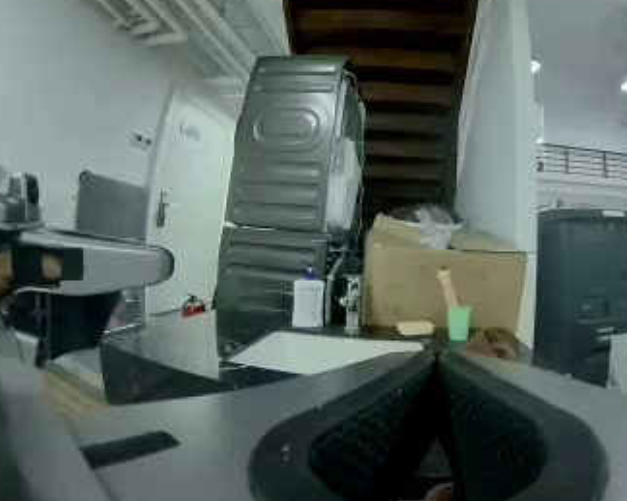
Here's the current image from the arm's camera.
Q1. How far off is pixel column 498, row 22 from whoever took this picture, in inches? Roughly is fine. Number only.
A1. 45

Q2. Which is nearer to the camera, would you say: pixel column 190, row 68 or pixel column 525, row 113?
A2. pixel column 525, row 113

Q3. What distance separates pixel column 386, row 120 from the camera, in inches? Roughly is fine. Number only.
A3. 90

Q4. Which is the far one, pixel column 449, row 407 or pixel column 558, row 219?
A4. pixel column 558, row 219

